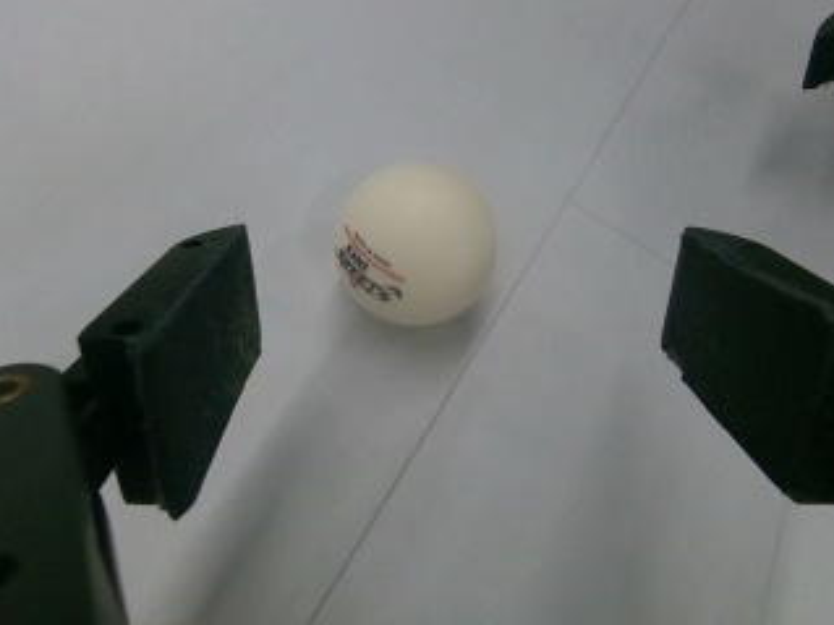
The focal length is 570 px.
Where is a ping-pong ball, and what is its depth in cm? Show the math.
Pixel: (417, 241)
Opposite edges: (415, 163), (415, 325)
Apparent span = 325 - 163 = 162 px
Actual span ≈ 3.8 cm
Distance from the camera = focal length * actual span / apparent span = 570 * 3.8 / 162 = 13.4 cm
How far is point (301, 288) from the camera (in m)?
0.153
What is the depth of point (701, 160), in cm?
20.8
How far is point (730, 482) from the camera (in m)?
0.151
